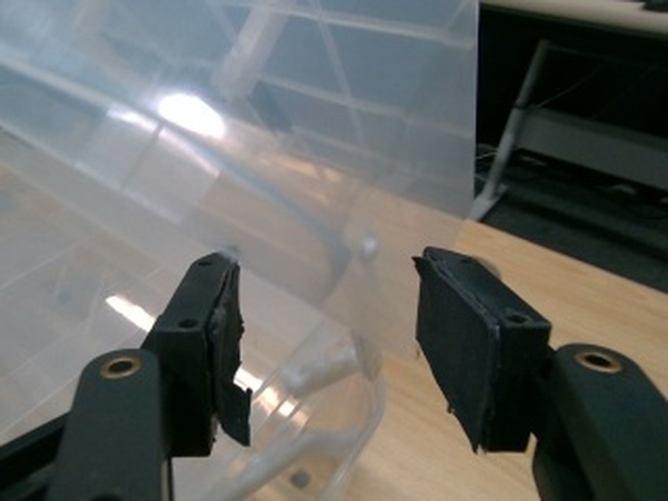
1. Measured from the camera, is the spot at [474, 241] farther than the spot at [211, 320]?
yep
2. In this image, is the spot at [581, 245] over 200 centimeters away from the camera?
nope
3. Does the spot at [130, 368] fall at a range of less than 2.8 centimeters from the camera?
nope
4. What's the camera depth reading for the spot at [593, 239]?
about 169.2 centimeters
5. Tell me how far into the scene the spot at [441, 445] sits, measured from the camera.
about 30.7 centimeters
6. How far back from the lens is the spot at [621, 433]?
about 5.7 centimeters
